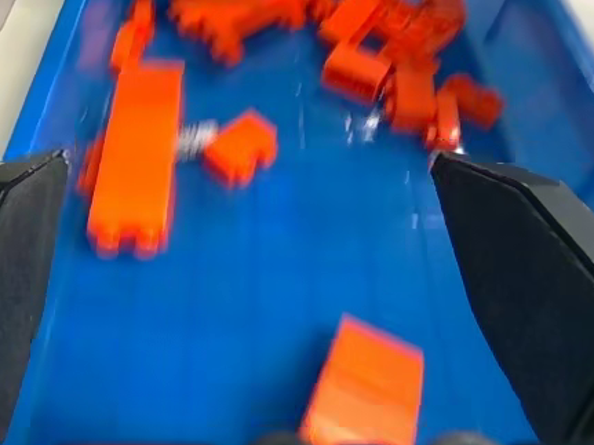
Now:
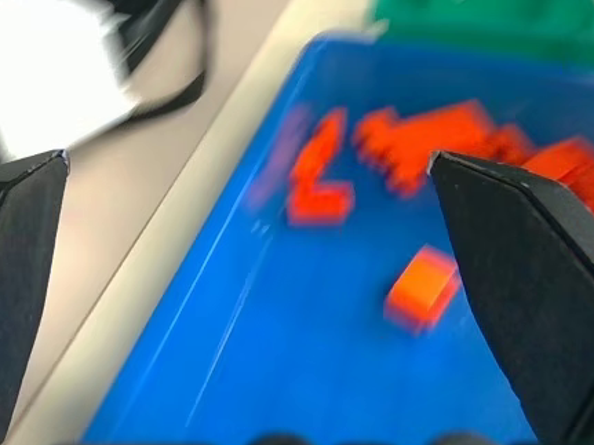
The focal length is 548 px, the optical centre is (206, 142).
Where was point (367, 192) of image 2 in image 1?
[186, 67]
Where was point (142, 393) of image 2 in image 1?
out of view
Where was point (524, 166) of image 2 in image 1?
[331, 14]
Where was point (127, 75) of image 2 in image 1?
out of view
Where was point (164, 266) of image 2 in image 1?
out of view
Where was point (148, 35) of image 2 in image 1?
out of view
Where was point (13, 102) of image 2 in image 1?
out of view
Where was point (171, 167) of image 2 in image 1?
out of view
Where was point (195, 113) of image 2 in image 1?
out of view
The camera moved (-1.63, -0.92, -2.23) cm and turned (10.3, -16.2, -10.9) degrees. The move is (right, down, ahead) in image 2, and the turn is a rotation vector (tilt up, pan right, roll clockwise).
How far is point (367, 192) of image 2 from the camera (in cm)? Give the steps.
In image 1: (186, 67)
Lens distortion: small
Corrected for the turn = (186, 67) rotated by (-10.3, 16.2, 10.9) degrees = (348, 178)
Parallax in x = 348 − 367 = -19 px
Pixels from centre = 348 − 206 = 142 px
Depth = (focal length × move right − pixels from centre × move ahead) ÷ parallax = (548 × (-1.63) − 142 × (-2.23)) ÷ (-19) = (-893.24 − (-316.66)) ÷ (-19) = -576.58 ÷ (-19) = 30.3 cm
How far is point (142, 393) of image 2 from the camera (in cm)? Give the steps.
In image 1: out of view, so can't triangulate
Depth by eye ≈ 17.9 cm
